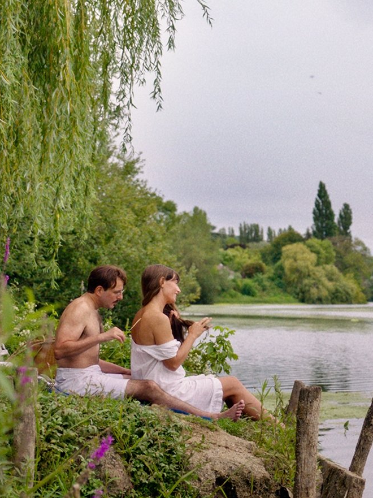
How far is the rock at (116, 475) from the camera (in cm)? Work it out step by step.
Opposite edges: (107, 451), (124, 494)
Real span: about 24.5 cm
Span in the image = sqrt((124 - 107)^2 + (494 - 451)^2) = 46 px
Focal length: about 830 px
Distance = focal length * real span / span in the image = 830 * 24.5 / 46 = 442.1 cm
